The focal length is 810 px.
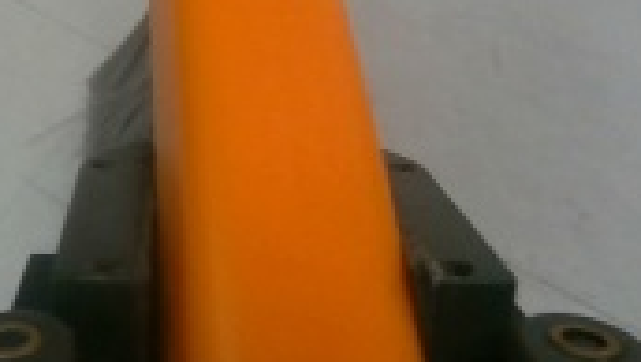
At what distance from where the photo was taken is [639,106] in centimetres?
15.5

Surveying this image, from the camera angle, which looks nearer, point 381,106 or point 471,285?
point 471,285

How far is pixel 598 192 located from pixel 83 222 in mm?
97

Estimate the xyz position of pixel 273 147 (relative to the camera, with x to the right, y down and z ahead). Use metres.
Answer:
(-0.005, -0.004, 0.086)

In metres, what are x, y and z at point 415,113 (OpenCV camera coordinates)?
(0.017, -0.013, 0.158)

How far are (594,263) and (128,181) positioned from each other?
0.277ft

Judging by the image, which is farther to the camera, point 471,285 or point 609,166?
point 609,166

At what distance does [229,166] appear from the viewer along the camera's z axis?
84 mm

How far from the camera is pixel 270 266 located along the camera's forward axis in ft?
0.257

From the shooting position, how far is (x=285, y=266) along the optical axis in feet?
0.258

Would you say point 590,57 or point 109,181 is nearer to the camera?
point 109,181

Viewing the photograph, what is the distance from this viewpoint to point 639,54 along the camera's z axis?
0.160 meters

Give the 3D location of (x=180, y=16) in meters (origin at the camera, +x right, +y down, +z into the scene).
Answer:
(-0.017, -0.020, 0.096)

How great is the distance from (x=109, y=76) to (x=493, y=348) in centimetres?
11.4

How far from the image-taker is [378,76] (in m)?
0.162

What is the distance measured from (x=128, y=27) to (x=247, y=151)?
9.8cm

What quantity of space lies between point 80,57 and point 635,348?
13.0cm

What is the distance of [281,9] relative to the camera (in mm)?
98

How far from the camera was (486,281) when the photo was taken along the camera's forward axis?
78 mm

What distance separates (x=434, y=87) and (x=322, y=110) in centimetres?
7.4

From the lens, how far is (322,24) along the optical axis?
98 millimetres
